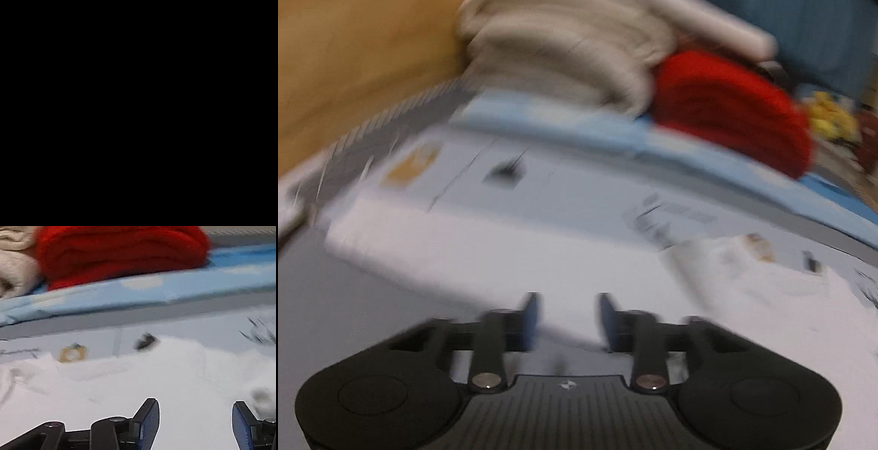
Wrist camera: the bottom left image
**Question:** Distance of the white shirt at column 183, row 389 from the lens?
**Answer:** approximately 47.4 centimetres

**Question:** the spot at pixel column 137, row 357 vs the spot at pixel column 61, row 274, which is further away
**Answer:** the spot at pixel column 61, row 274

**Question:** How far apart are the white shirt at column 183, row 389 and the spot at pixel column 162, row 232 in real space, point to point?
**Answer:** approximately 55.6 centimetres

**Question:** How far from the camera would you say the spot at pixel column 158, row 247 is?
**Answer:** approximately 89.5 centimetres

**Question:** Depth reading at the spot at pixel column 183, row 419?
**Answer:** approximately 41.7 centimetres

**Question:** Out of the spot at pixel column 20, row 429 and the spot at pixel column 162, row 232, which is closer in?
**Answer:** the spot at pixel column 20, row 429

**Question:** Camera-to-spot at pixel column 115, row 230 range?
**Answer:** approximately 85.6 centimetres

